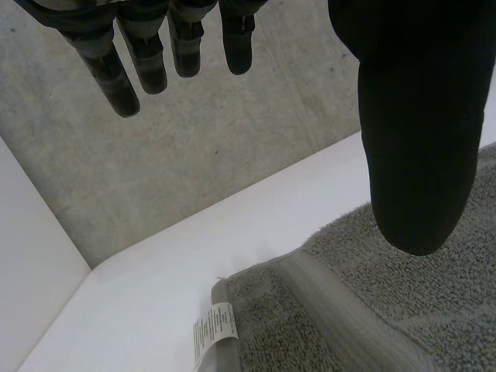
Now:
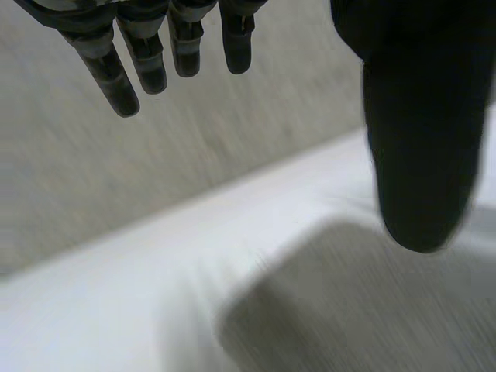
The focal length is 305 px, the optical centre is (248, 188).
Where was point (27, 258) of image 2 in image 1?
[150, 227]
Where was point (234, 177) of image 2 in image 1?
[334, 139]
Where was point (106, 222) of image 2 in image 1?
[215, 190]
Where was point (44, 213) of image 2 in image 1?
[162, 184]
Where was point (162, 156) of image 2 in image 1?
[262, 121]
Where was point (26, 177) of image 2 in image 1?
[146, 151]
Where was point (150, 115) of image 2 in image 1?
[249, 81]
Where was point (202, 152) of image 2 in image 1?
[301, 114]
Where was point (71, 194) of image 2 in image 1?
[183, 164]
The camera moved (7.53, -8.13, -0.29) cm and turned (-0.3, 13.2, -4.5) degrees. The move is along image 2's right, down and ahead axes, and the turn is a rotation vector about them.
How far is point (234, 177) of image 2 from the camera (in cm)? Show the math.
Same point in image 1: (334, 139)
Lens distortion: small
Corrected for the turn = (334, 139) rotated by (0.3, -13.2, 4.5) degrees = (265, 143)
Parallax in y = 143 - 177 = -34 px
Pixels from centre = 143 - 188 = -45 px
Depth = (focal length * move down - pixels from centre * move ahead) / parallax = (305 * (-8.13) - (-45) * (-0.29)) / (-34) = (-2479.65 - 13.05) / (-34) = -2492.7 / (-34) = 73.3 cm
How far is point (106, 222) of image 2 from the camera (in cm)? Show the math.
Same point in image 1: (215, 190)
Lens distortion: small
Corrected for the turn = (215, 190) rotated by (0.3, -13.2, 4.5) degrees = (141, 183)
Parallax in y = 183 - 222 = -39 px
Pixels from centre = 183 - 188 = -5 px
Depth = (focal length * move down - pixels from centre * move ahead) / parallax = (305 * (-8.13) - (-5) * (-0.29)) / (-39) = (-2479.65 - 1.45) / (-39) = -2481.1 / (-39) = 63.6 cm
